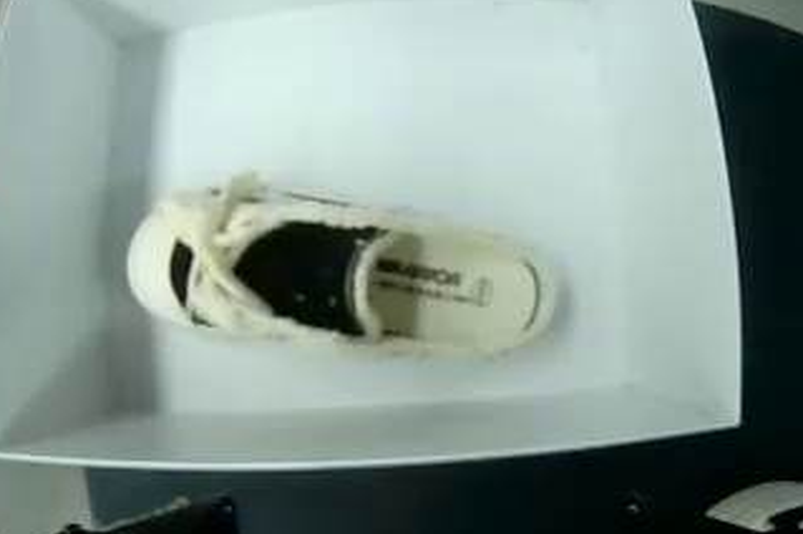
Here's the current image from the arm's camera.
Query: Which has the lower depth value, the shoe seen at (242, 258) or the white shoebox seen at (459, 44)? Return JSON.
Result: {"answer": "shoe"}
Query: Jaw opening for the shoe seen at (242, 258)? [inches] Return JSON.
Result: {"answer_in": 2.8}
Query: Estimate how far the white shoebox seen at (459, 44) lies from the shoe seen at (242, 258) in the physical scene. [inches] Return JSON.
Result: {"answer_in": 8.4}
